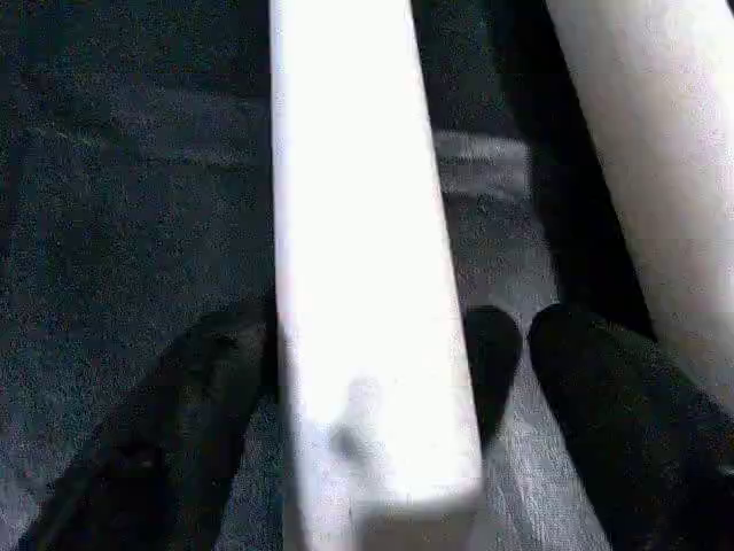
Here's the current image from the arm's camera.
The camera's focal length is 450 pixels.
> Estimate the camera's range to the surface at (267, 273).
Looks like 12.1 centimetres.
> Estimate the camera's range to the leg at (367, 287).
Looks like 7.7 centimetres.
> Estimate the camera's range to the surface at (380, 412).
Looks like 7.2 centimetres.
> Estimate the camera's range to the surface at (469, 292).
Looks like 12.6 centimetres.
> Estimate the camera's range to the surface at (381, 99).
Looks like 8.6 centimetres.
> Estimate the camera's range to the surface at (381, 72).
Looks like 8.7 centimetres.
